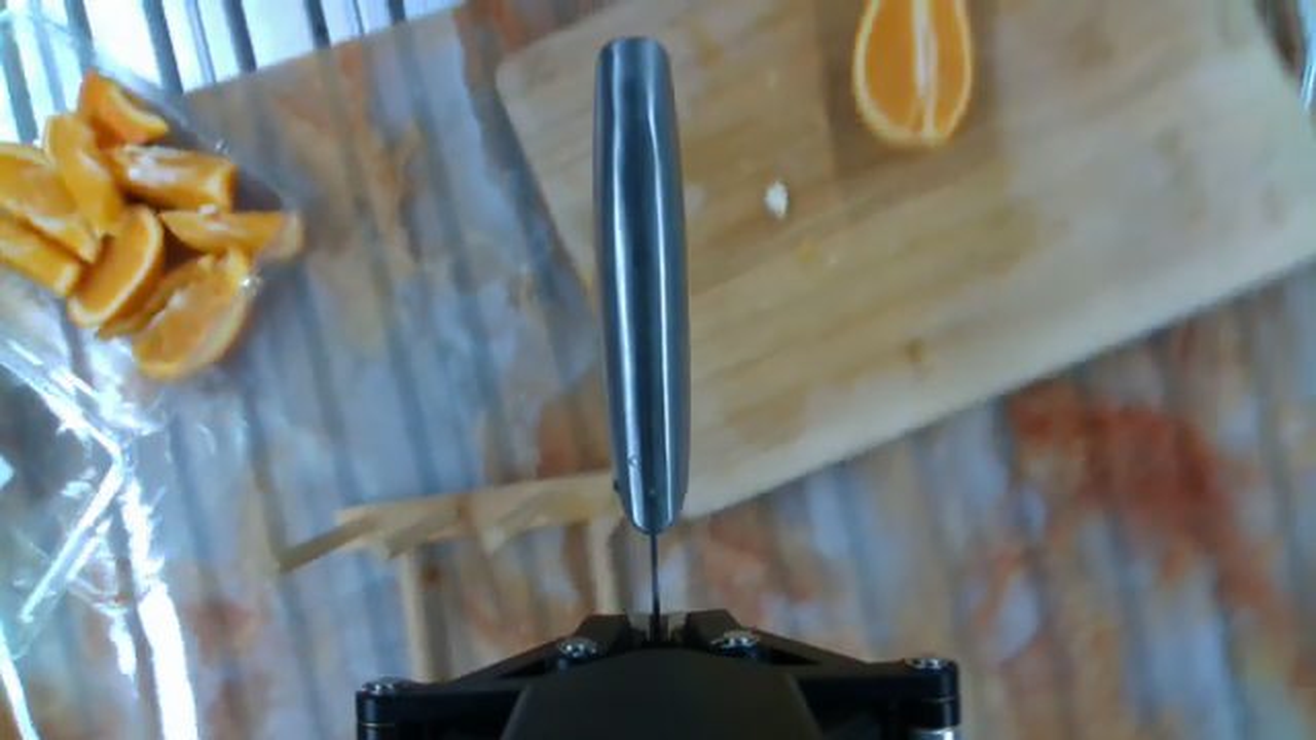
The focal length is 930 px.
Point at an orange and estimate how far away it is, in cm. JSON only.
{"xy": [916, 40], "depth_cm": 40.1}
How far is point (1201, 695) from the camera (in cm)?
43.4
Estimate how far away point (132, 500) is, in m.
0.468
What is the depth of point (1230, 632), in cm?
43.2
